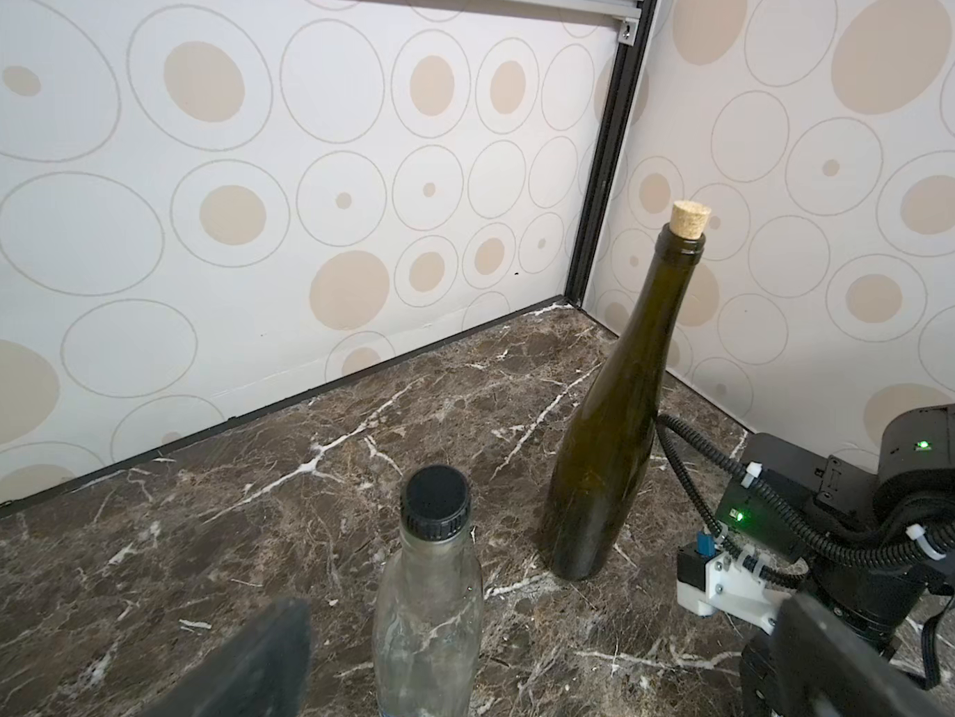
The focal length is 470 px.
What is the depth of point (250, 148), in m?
0.445
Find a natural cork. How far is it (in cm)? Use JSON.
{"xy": [691, 214], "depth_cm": 27.8}
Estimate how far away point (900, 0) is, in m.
0.480
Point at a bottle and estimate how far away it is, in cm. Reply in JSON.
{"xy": [430, 589], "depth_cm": 20.9}
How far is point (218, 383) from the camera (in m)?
0.536
